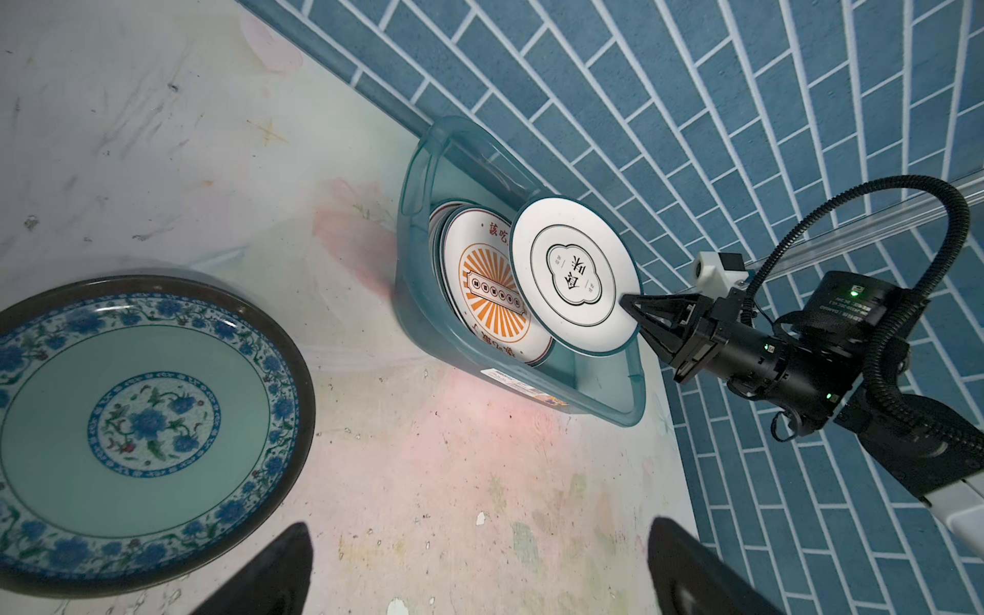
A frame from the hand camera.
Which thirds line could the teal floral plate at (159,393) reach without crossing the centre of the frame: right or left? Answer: left
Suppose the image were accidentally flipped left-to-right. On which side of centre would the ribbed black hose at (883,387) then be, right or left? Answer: left
